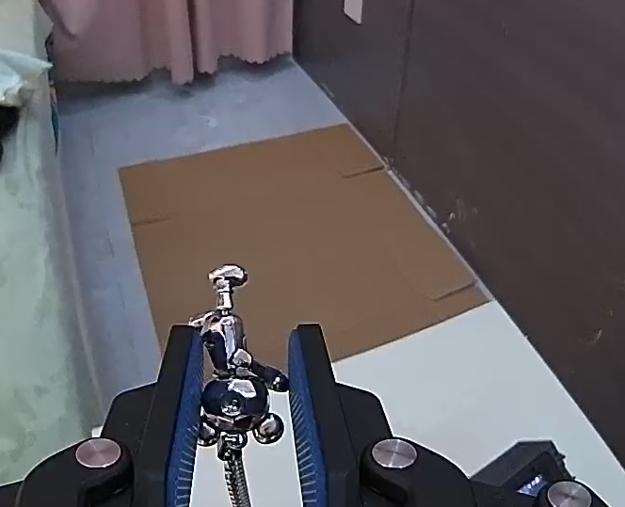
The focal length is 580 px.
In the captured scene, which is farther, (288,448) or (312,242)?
(312,242)

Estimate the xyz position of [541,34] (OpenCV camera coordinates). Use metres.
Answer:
(0.397, -0.356, 0.877)

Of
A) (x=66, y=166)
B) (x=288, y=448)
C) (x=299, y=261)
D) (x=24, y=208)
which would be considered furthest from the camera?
(x=66, y=166)

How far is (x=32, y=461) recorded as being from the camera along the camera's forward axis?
459 mm

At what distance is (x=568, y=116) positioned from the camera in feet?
2.90

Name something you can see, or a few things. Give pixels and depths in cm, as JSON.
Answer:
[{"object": "silver pendant", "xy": [234, 390], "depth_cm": 12.0}]

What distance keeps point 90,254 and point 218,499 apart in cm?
93.0

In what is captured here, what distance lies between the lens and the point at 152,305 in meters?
1.17

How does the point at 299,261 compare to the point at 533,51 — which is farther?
the point at 299,261

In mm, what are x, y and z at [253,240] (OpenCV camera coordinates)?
(-134, -30, 1322)

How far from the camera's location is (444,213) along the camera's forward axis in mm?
1332

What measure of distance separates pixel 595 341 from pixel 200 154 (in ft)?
3.61

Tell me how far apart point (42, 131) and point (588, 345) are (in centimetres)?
103.0

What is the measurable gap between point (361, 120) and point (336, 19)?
0.31 m

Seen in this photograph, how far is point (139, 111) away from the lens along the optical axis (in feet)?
5.55

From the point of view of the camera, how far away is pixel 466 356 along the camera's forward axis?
57.5cm

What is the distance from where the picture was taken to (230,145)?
1.58 m

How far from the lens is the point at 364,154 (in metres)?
1.58
